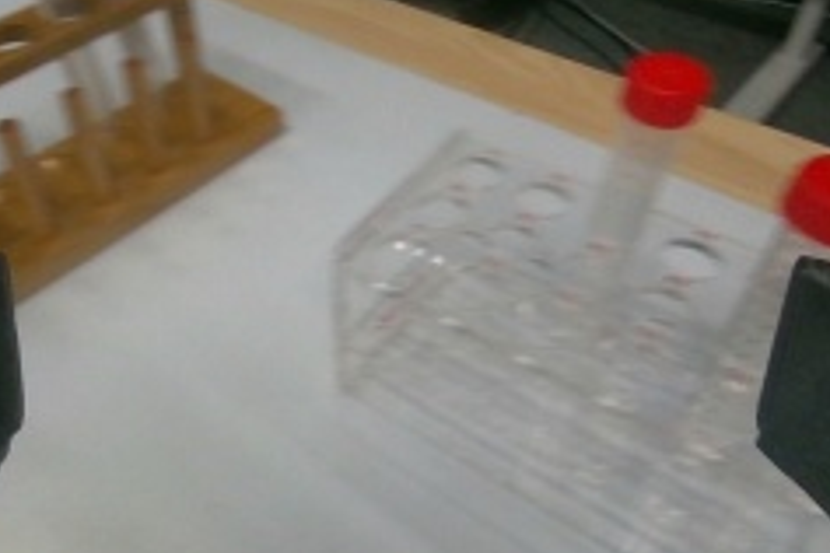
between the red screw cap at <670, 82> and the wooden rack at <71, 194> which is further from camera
The wooden rack
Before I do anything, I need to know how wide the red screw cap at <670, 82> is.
0.8 inches
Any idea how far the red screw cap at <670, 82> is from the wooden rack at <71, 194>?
10.0 inches
